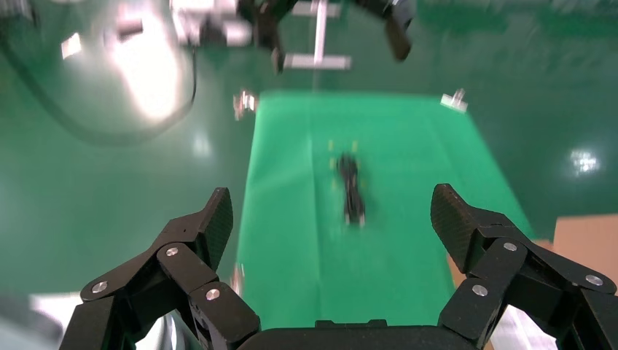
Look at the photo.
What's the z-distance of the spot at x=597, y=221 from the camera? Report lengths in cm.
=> 57.3 cm
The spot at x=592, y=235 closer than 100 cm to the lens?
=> yes
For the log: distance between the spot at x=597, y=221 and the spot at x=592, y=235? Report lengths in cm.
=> 3.1 cm
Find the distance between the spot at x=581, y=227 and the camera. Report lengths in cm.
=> 56.9 cm
